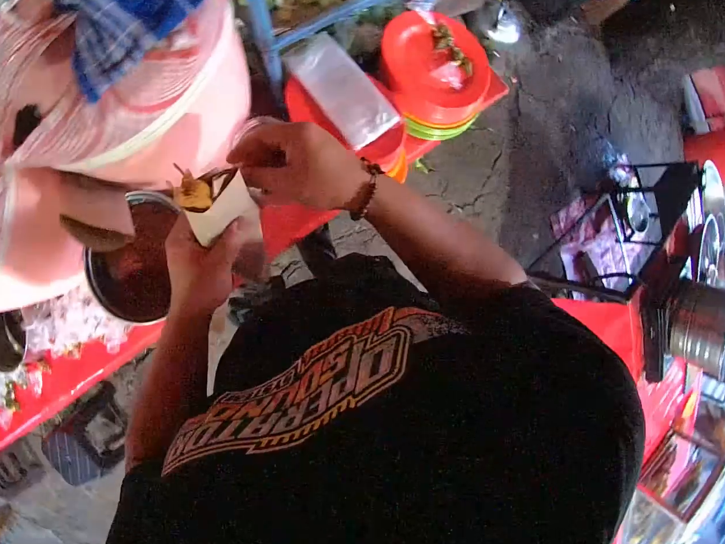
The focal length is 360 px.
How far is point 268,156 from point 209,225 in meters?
0.09

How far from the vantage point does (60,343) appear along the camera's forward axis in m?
0.55

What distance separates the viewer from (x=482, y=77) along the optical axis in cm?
66.7

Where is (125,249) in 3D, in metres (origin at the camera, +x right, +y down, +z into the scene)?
(-0.438, -0.040, 0.555)

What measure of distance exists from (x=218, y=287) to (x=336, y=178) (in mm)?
163

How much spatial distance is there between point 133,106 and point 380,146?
1.310ft

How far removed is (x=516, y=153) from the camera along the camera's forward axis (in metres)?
1.55

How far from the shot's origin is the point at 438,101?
0.64m

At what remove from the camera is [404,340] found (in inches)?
10.23

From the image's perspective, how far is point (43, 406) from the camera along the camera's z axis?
2.020ft

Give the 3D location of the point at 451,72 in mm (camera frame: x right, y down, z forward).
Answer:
(178, -346, 551)

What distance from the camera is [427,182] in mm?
1432

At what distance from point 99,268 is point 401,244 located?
21.82 inches

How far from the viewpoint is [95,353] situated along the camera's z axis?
0.70 m

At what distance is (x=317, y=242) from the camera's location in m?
1.41

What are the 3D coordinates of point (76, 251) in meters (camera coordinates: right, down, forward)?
(-0.489, -0.030, 0.465)
